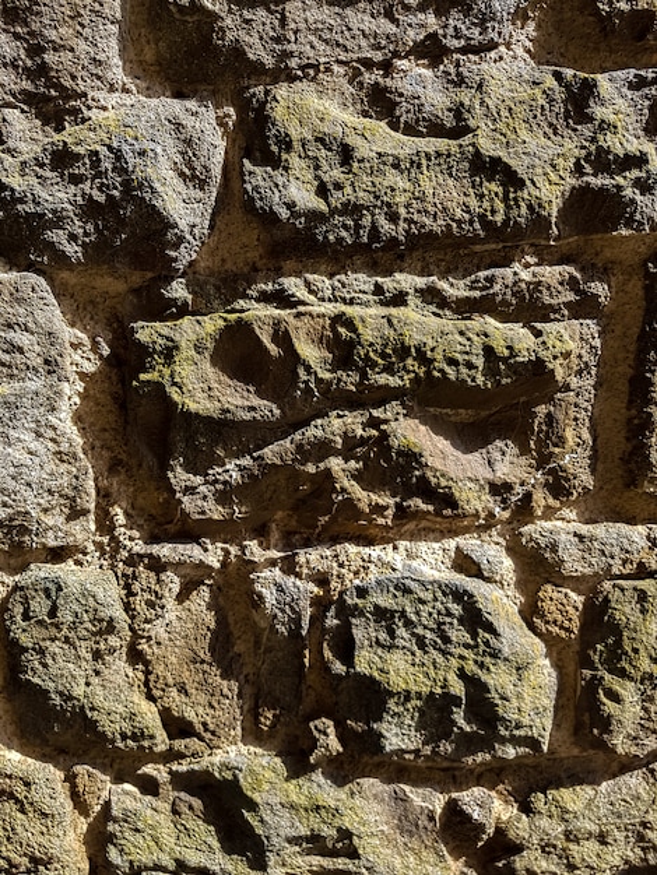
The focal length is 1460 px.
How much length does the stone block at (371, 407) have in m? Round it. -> about 0.4 metres
